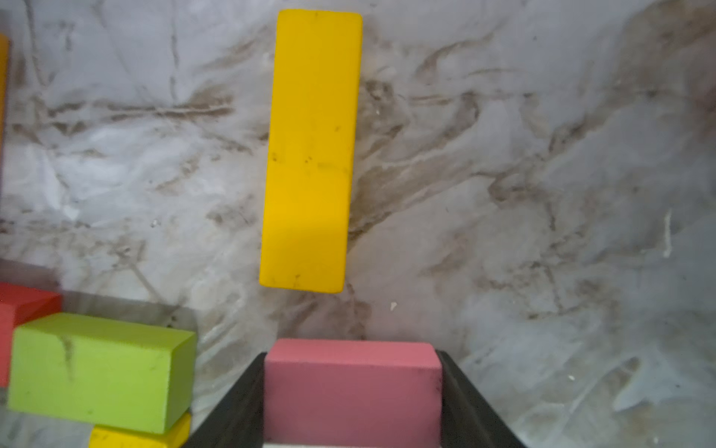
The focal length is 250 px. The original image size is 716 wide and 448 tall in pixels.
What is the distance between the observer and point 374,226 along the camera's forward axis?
0.10 meters

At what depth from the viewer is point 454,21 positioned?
98 mm

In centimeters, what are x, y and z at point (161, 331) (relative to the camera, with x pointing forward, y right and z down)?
(10.0, -7.6, 4.0)

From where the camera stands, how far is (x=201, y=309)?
105 millimetres

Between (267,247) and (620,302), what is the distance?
138 mm

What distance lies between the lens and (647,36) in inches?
3.80

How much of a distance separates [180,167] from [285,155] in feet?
0.16

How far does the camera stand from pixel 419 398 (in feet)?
0.26

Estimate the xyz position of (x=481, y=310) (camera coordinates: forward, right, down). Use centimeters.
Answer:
(10.1, 5.2, 3.3)

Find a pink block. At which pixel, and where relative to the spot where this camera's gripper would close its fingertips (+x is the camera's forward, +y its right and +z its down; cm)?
[348, 372], offset (-1.5, -0.2, -0.6)

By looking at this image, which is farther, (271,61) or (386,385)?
(271,61)

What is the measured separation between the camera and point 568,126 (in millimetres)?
98

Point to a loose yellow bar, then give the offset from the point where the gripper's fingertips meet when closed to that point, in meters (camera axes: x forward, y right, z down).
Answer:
[311,150], offset (-0.008, -0.015, -0.074)

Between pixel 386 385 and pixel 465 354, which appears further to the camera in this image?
pixel 465 354

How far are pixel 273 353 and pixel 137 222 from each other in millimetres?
78

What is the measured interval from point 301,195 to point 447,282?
6.6cm

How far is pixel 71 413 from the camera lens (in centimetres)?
9.2

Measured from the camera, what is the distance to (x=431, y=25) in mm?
98
